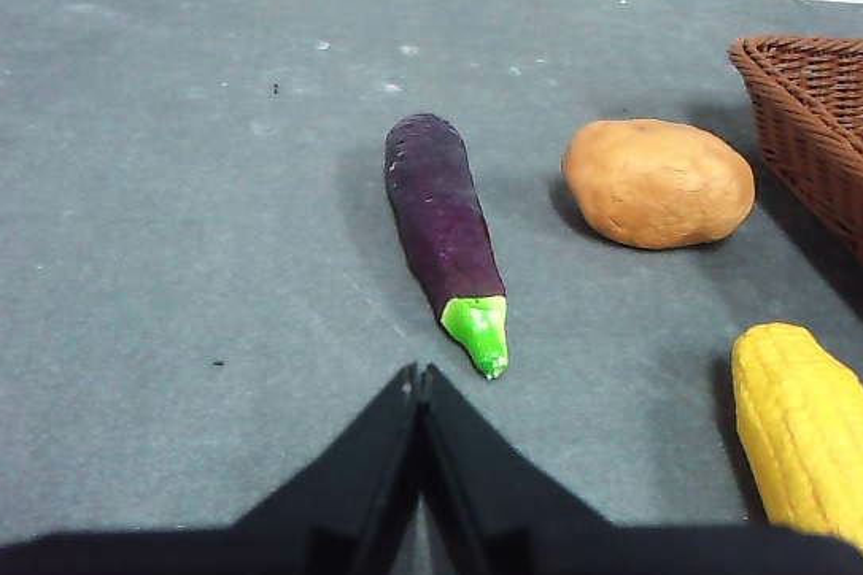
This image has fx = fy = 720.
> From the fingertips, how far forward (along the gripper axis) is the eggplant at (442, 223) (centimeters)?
17.8 centimeters
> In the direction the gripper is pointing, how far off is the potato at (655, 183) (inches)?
8.1 inches
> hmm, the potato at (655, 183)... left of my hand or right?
right
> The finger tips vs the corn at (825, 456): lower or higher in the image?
higher
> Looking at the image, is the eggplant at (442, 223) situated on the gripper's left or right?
right
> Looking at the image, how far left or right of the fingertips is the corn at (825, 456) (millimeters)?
121 millimeters to the right
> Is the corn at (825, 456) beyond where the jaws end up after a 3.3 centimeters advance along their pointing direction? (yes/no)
yes
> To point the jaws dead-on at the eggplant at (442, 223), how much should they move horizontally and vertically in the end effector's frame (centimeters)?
1.0 centimeters to the right / 2.9 centimeters down
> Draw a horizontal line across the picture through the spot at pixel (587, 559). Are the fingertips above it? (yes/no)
yes
